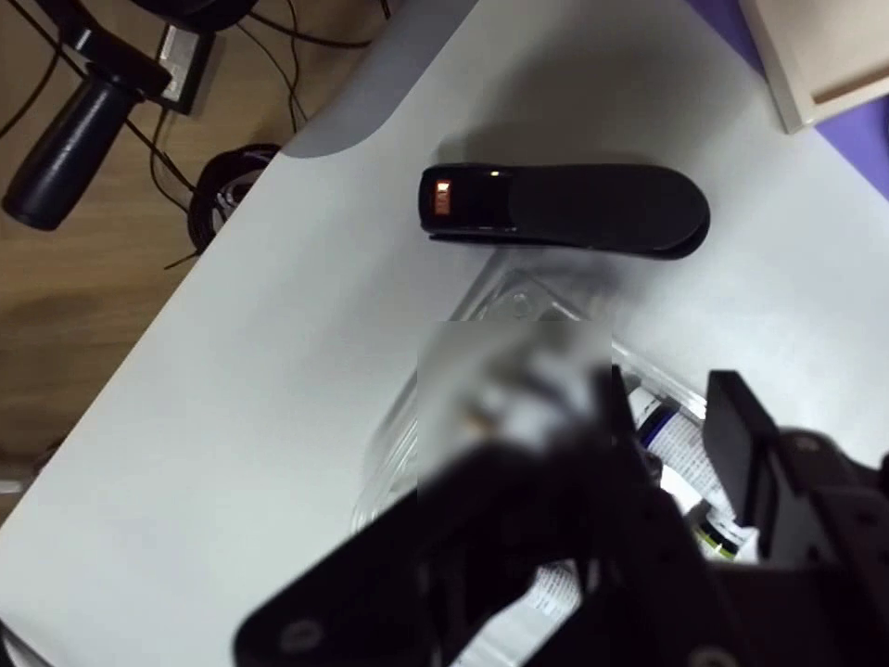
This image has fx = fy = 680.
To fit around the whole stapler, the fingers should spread four centimetres.
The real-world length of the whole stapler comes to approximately thirteen centimetres.
